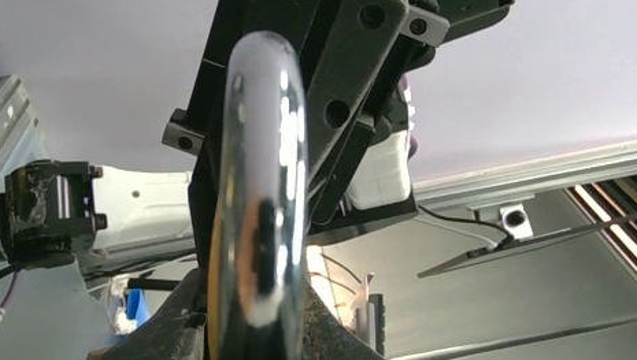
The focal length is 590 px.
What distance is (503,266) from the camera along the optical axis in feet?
11.991

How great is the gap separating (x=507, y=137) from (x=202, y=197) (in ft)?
2.386

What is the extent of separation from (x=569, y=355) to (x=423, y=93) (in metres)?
2.745

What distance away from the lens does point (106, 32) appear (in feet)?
2.328

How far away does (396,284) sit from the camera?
361.3 centimetres

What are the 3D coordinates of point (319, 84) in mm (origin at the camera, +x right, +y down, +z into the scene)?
(0, -32, 198)

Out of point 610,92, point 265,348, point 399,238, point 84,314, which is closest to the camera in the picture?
point 265,348

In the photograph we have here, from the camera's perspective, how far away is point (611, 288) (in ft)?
11.280

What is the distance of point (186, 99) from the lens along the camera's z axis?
2.549 feet

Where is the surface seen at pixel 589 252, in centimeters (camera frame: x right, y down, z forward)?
(160.1, 43.6, 367.5)

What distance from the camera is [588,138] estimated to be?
90.7 centimetres

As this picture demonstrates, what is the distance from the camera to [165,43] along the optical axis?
0.729 metres

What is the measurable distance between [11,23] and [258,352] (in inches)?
28.59

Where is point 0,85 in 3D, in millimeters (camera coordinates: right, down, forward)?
(-389, -116, 690)

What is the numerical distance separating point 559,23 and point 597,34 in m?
0.058

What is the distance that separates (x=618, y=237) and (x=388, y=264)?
1.350m

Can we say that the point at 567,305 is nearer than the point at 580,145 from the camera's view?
No

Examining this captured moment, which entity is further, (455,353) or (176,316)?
(455,353)

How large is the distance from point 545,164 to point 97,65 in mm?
646

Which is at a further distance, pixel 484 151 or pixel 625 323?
pixel 625 323

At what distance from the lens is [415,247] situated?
3.852 m

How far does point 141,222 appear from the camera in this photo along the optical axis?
0.506 metres

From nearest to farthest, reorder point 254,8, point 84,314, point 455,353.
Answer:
point 254,8 < point 84,314 < point 455,353
